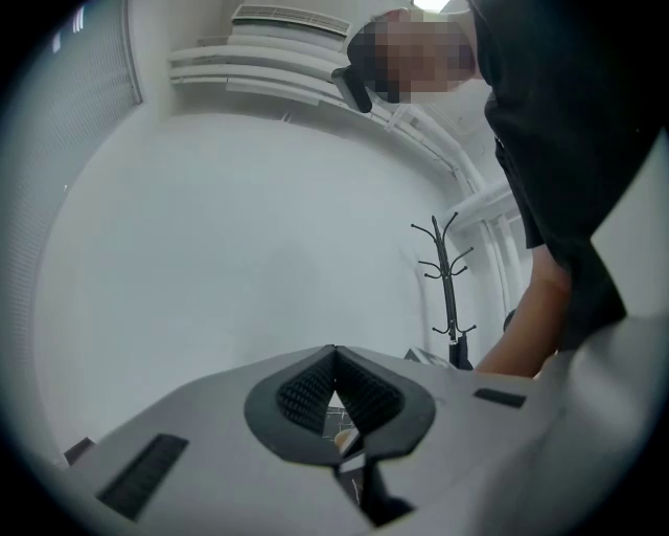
Which object, point column 427, row 160 or the coat stand at column 448, row 282, has more distance to the camera?
Answer: point column 427, row 160
What's the 3D distance the coat stand at column 448, row 282 to point column 417, row 160? [m] Number only.
Answer: 1.833
What is the true 3D distance from point column 272, row 191 to point column 420, row 277? [m] Number only.
Answer: 1.153
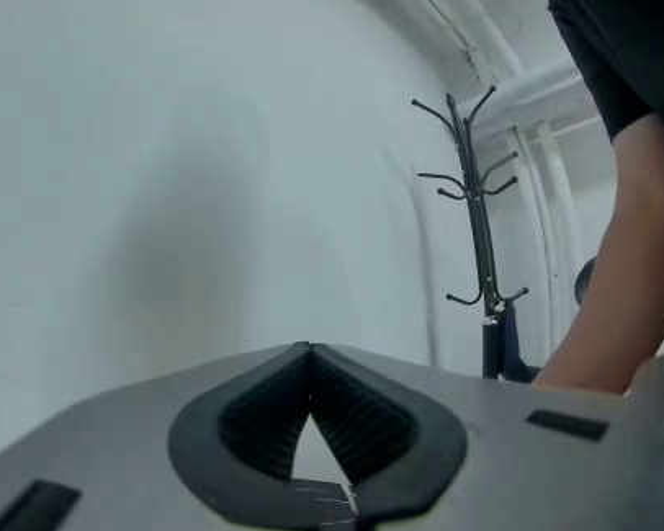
Which object, point column 177, row 267 or the coat stand at column 481, row 229, has more distance to the camera?
Answer: coat stand at column 481, row 229
What's the 3D distance the coat stand at column 481, row 229 to point column 365, row 8? [m] Number only.
Answer: 1.440
What is the true 3D distance from point column 121, row 347 to point column 458, row 177? [m] Number only.
Answer: 1.620
